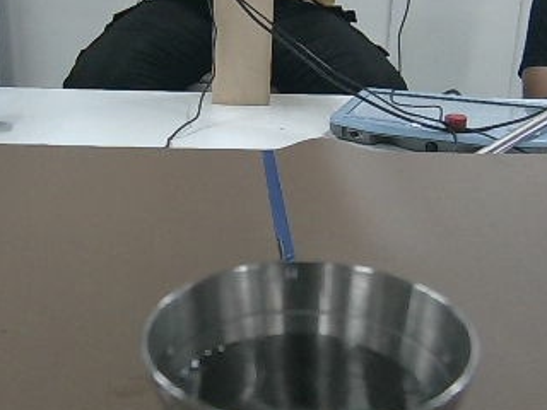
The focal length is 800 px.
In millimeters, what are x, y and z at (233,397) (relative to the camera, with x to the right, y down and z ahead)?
(-9, 45, 187)

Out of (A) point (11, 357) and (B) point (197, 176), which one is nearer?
(A) point (11, 357)

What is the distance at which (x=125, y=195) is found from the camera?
0.573m

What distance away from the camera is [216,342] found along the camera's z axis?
7.71 inches

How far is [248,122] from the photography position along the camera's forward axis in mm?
1193

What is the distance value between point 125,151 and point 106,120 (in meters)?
0.508

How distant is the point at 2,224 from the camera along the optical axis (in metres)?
0.513

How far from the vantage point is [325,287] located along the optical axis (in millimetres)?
216

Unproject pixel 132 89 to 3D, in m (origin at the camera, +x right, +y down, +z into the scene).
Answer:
(-0.255, -0.209, 1.423)

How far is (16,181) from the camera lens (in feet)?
1.942

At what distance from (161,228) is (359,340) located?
1.063 feet

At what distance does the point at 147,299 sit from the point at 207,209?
140 mm

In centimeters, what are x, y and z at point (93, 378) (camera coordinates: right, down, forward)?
(-8.0, 7.7, 35.3)

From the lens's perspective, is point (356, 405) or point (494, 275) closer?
point (356, 405)

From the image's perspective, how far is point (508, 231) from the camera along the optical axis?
0.538 m

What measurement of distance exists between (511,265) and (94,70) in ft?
3.581

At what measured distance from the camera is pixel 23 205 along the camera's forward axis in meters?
0.547

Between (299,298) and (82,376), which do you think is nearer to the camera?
(299,298)

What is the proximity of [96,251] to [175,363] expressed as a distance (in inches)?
12.13

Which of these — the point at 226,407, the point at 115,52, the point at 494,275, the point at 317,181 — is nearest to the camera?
the point at 226,407

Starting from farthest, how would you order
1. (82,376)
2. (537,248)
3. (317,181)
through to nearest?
(317,181)
(537,248)
(82,376)

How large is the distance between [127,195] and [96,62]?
3.057ft

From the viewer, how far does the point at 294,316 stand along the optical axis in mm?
212
